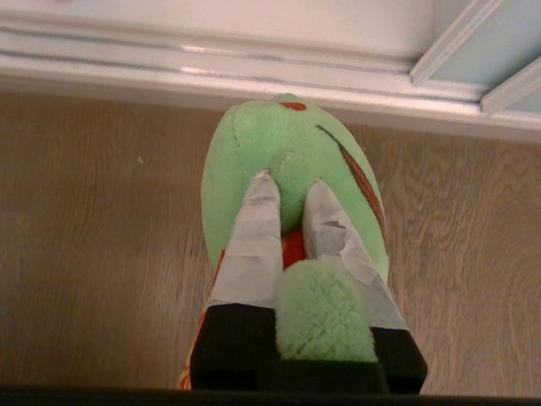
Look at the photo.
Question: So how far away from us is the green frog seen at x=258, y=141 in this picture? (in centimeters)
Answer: I'd say 15.3 centimeters.

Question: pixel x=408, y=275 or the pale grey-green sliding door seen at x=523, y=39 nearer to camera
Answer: Pretty sure it's the pale grey-green sliding door seen at x=523, y=39.

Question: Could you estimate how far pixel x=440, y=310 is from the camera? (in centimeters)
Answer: The depth is 66.2 centimeters.

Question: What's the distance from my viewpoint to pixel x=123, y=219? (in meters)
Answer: 0.638 meters from the camera.

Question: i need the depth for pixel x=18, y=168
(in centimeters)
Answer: Maybe 63.7 centimeters.

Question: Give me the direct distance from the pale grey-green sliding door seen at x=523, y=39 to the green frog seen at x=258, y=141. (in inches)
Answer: I get 21.4 inches.

